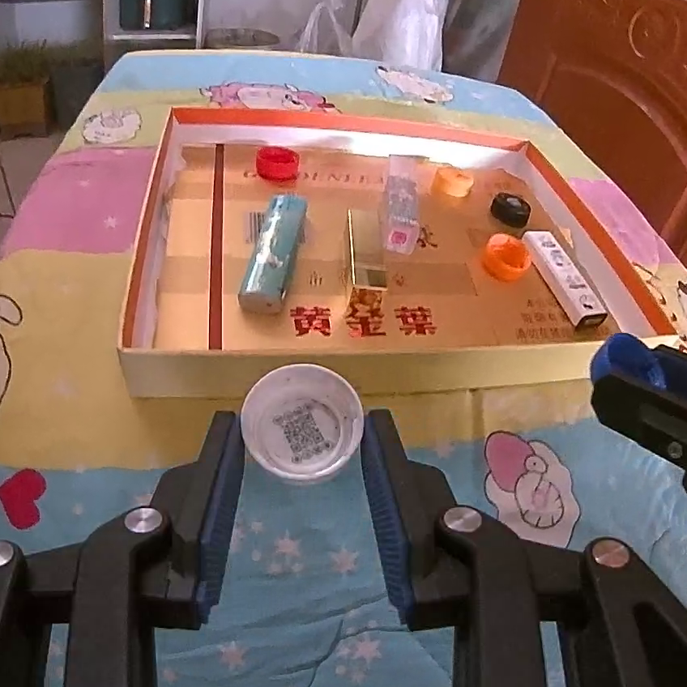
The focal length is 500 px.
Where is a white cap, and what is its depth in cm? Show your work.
Pixel: (302, 416)
Edge pixels: (251, 388), (352, 455)
Span in the image = sqrt((352 - 251)**2 + (455 - 388)**2) = 121 px
True span ~ 3.0 cm
Distance from the camera = focal length * true span / span in the image = 500 * 3.0 / 121 = 12.4 cm
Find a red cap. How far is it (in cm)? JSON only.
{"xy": [275, 163], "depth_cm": 32.8}
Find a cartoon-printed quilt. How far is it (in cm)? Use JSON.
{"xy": [302, 679], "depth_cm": 13.2}
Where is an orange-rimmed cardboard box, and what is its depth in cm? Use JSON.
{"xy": [446, 328], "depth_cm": 25.6}
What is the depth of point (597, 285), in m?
0.30
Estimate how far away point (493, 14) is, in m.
1.35
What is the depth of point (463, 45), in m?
1.48
